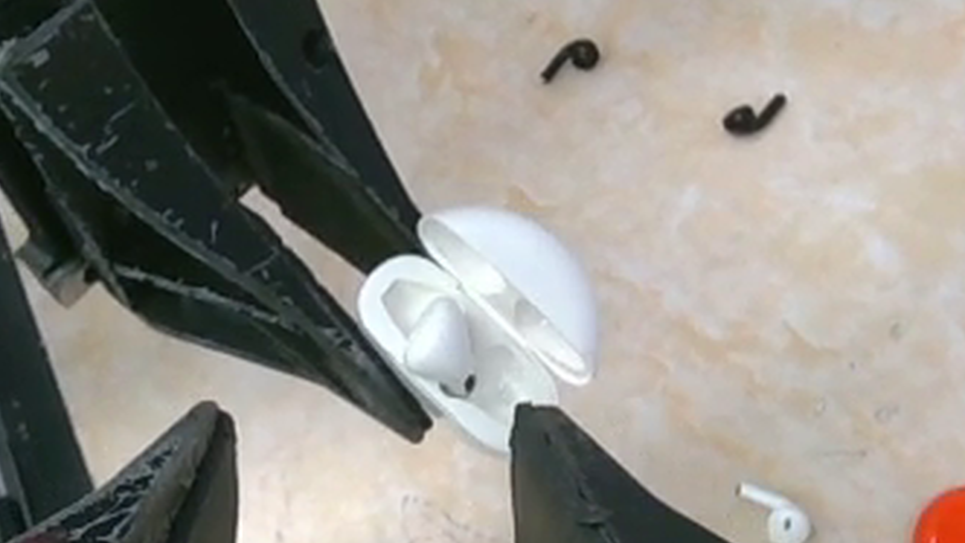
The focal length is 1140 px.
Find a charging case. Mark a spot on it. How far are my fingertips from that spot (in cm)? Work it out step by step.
Where the fingertips would meet: at (381, 422), depth ≈ 14.9 cm
Charging case: at (521, 294), depth ≈ 22.2 cm
Forward = object depth − fingertip depth = 22.2 − 14.9 = 7.3 cm
Right of the fingertips ≈ 2.6 cm
Down from the fingertips ≈ -1.5 cm
Straight-line distance = √(forward² + right² + down²) = √(7.3² + 2.6² + (-1.5)²) = 7.9 cm
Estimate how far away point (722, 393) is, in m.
0.478
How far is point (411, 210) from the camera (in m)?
0.248
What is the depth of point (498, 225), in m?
0.229
